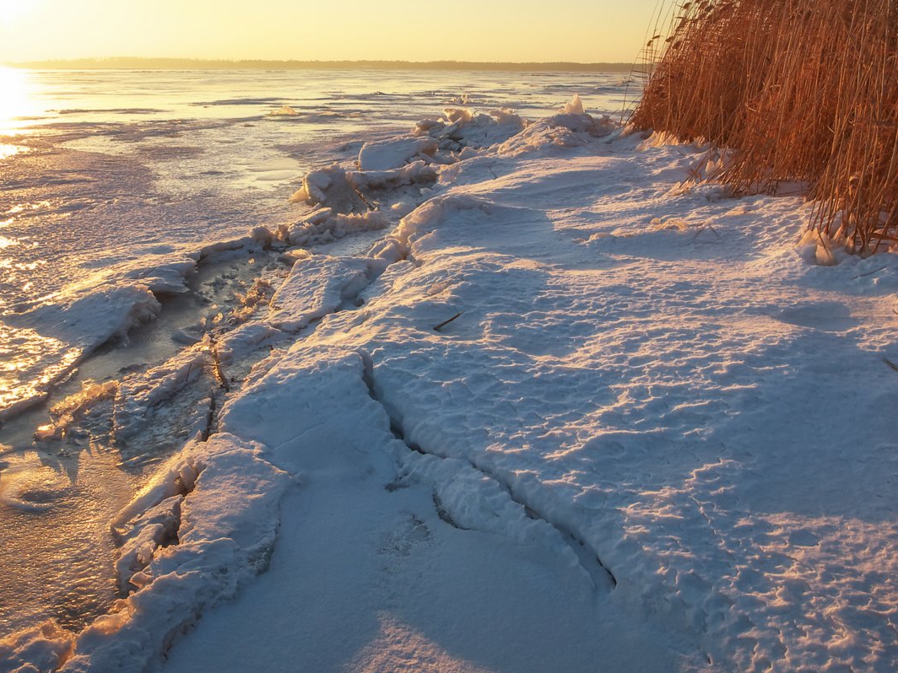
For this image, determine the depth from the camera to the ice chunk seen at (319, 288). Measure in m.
4.51
